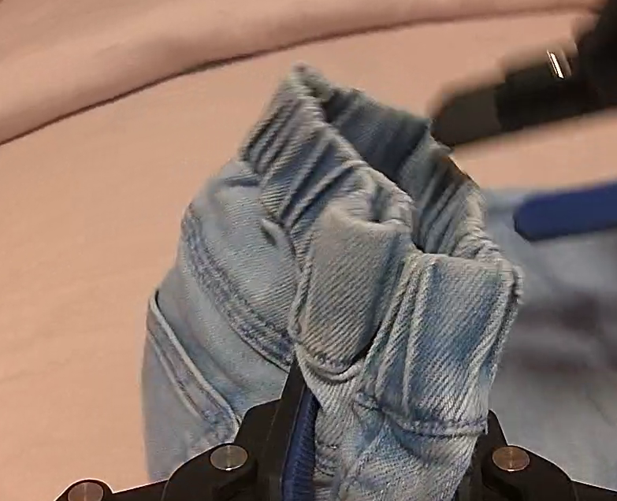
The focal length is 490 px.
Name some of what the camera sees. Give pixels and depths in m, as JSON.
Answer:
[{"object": "pants", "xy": [348, 302], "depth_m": 0.097}]

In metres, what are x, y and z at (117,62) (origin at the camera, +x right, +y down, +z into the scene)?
(-0.151, -0.141, 0.339)

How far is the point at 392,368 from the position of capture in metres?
0.087

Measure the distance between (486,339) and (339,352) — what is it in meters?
0.029

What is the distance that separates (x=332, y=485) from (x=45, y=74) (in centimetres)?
37.5

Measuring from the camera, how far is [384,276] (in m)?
0.095

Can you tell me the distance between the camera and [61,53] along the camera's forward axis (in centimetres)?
33.7

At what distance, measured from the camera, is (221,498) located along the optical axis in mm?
73

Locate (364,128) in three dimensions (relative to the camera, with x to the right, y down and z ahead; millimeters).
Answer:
(14, -31, 124)

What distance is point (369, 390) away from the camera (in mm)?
91

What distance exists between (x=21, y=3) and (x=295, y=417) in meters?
0.918

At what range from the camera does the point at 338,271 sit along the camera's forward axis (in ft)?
0.323

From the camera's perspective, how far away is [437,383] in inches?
3.26

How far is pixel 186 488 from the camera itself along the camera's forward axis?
0.073 m
